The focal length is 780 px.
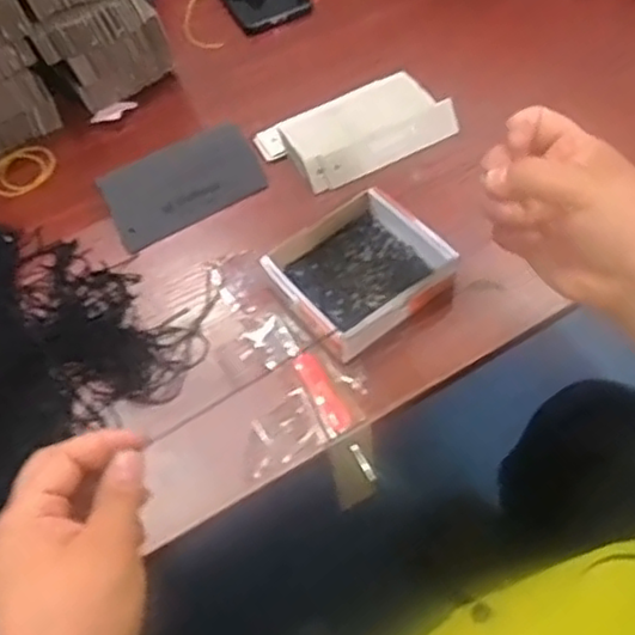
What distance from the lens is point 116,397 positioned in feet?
1.86

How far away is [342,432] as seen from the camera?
0.53 meters

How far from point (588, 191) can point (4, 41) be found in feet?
1.62

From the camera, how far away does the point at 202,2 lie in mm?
803

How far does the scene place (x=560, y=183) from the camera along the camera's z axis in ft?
1.28

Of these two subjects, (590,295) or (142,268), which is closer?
(590,295)

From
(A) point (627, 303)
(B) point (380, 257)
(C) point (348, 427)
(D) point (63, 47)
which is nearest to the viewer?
(A) point (627, 303)

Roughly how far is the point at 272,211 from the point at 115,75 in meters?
0.21

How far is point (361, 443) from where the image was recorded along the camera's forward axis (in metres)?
0.52

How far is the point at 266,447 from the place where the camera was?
1.747ft

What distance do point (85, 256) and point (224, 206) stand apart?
0.387 ft

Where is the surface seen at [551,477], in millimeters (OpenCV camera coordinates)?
(215, 147, 714)

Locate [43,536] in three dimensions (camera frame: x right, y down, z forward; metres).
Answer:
(-0.120, 0.096, 0.358)

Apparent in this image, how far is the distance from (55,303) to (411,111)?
1.080 ft

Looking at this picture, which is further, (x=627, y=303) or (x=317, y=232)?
(x=317, y=232)

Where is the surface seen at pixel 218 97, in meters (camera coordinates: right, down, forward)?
(-0.096, -0.212, 0.745)

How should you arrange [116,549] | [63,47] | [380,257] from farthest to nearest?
[63,47]
[380,257]
[116,549]

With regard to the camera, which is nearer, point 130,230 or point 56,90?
point 130,230

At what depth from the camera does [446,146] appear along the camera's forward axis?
66.7 centimetres

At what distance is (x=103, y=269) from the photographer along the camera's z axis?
628 mm

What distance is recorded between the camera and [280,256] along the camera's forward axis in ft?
1.97

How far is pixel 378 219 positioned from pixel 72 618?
1.227ft

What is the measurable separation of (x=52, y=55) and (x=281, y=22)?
232 millimetres
